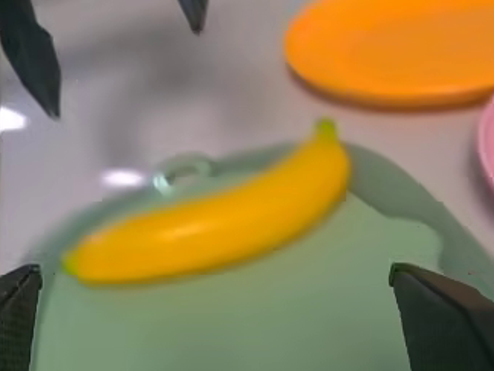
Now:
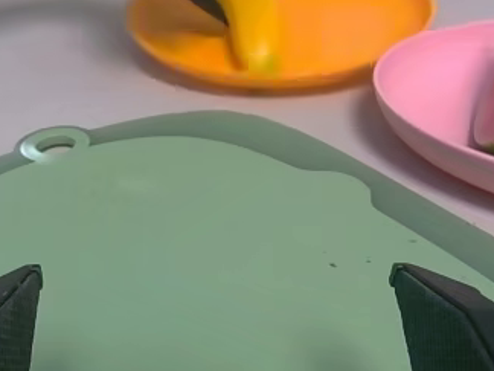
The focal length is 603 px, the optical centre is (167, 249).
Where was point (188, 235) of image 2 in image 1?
[258, 279]
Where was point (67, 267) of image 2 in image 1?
[158, 300]
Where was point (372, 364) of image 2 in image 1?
out of view
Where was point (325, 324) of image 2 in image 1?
out of view
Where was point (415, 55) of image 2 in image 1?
out of view
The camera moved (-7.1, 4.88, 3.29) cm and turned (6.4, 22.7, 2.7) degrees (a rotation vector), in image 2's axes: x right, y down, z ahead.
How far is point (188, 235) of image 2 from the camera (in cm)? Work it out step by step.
In image 1: (258, 279)
Lens distortion: small
Without the rotation = (258, 279) rotated by (-6.4, -22.7, -2.7) degrees = (18, 351)
Disparity in x = 18 - 188 = -170 px
Pixels from centre = 18 - 167 = -149 px
Depth = (focal length × move right - pixels from centre × move ahead) / disparity = (603 × (-7.1) - (-149) × 3.29) / (-170) = (-4281.3 - (-490.21)) / (-170) = -3791.09 / (-170) = 22.3 cm
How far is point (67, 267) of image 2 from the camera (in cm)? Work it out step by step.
In image 1: (158, 300)
Lens distortion: small
Without the rotation = (158, 300) rotated by (-6.4, -22.7, -2.7) degrees = (-94, 384)
Disparity in x = -94 - 67 = -161 px
Pixels from centre = -94 - 167 = -261 px
Depth = (focal length × move right - pixels from centre × move ahead) / disparity = (603 × (-7.1) - (-261) × 3.29) / (-161) = (-4281.3 - (-858.69)) / (-161) = -3422.61 / (-161) = 21.3 cm
